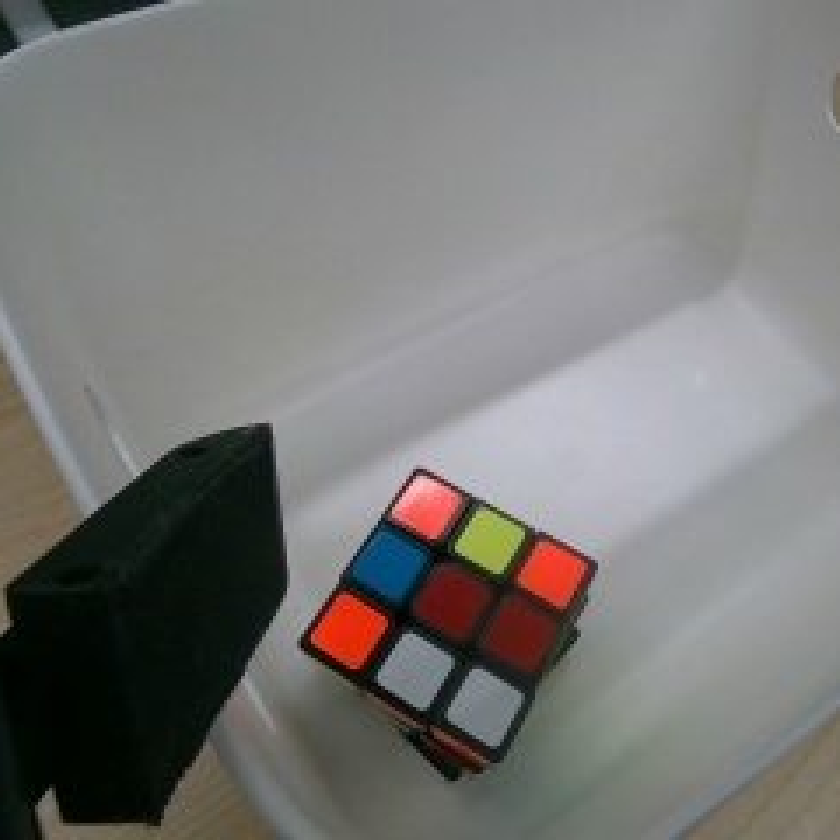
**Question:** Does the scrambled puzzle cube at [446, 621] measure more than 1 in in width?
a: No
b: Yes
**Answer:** b

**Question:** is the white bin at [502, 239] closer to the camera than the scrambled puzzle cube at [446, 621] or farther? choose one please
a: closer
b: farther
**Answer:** b

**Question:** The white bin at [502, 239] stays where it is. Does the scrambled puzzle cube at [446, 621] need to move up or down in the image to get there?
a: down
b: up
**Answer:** b

